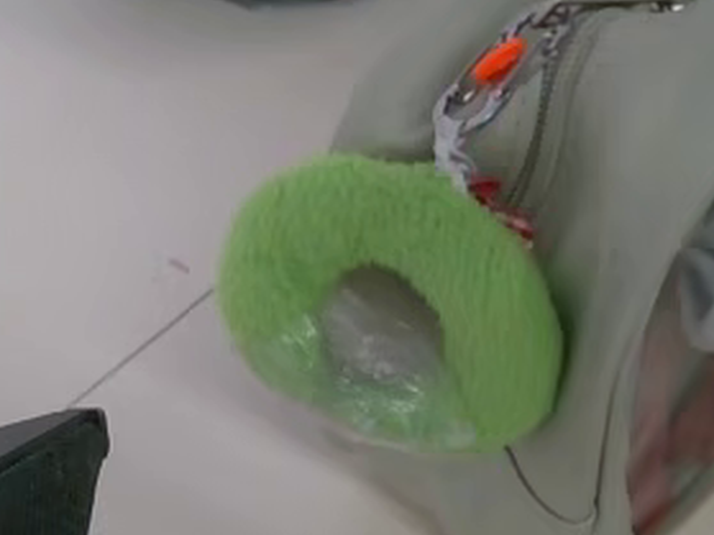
1. Tell me the distance from the viewpoint to pixel (295,188). In inches, please.
Approx. 8.0 in.
2. Tell me the distance from the viewpoint to pixel (610,88). In inches, please.
Approx. 7.6 in.
3. Tell me the distance from the viewpoint to pixel (287,26). In inches, please.
Approx. 18.3 in.
